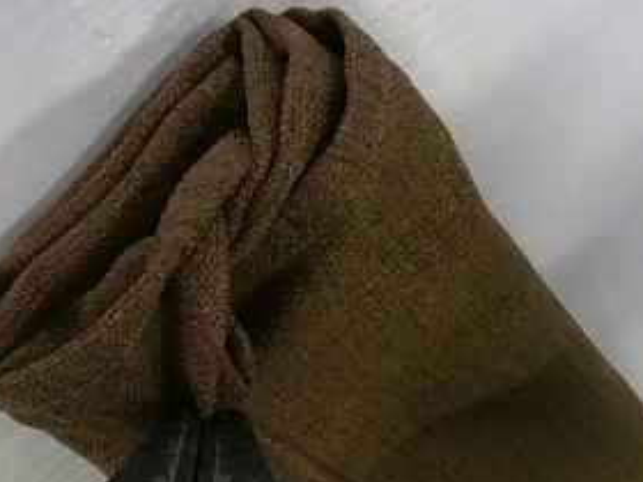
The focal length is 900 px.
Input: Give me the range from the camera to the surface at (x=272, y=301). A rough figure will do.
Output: Roughly 6 in
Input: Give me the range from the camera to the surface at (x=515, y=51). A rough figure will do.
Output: Roughly 7 in
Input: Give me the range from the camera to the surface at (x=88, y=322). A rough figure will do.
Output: Roughly 6 in
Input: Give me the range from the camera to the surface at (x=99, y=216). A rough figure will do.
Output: Roughly 6 in
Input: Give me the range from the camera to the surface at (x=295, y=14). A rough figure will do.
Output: Roughly 6 in
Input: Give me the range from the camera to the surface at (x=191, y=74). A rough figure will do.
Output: Roughly 6 in
